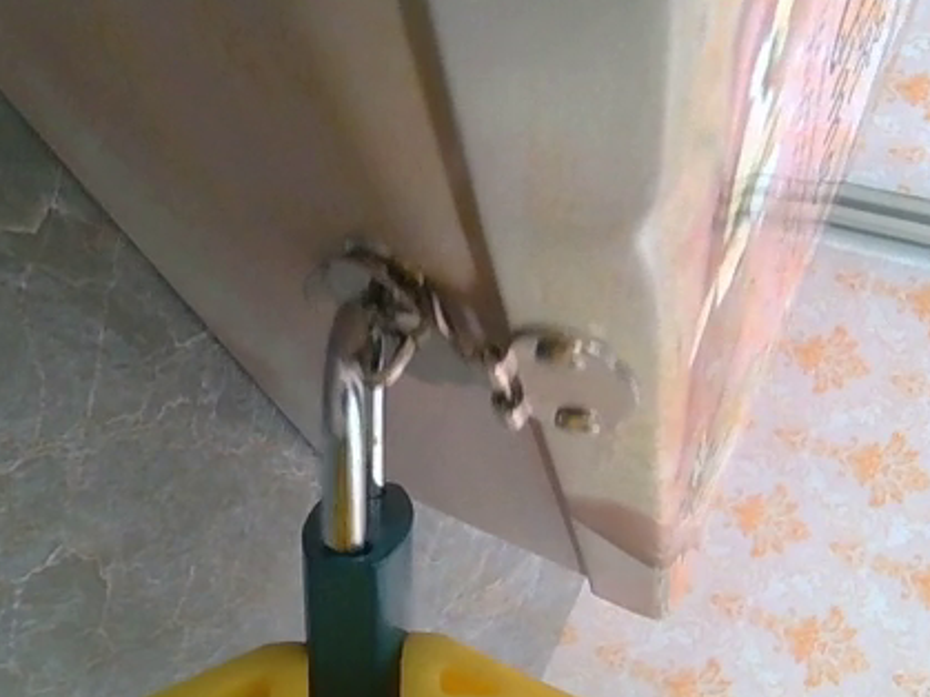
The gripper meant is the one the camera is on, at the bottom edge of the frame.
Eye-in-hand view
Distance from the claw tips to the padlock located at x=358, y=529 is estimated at 21 millimetres.
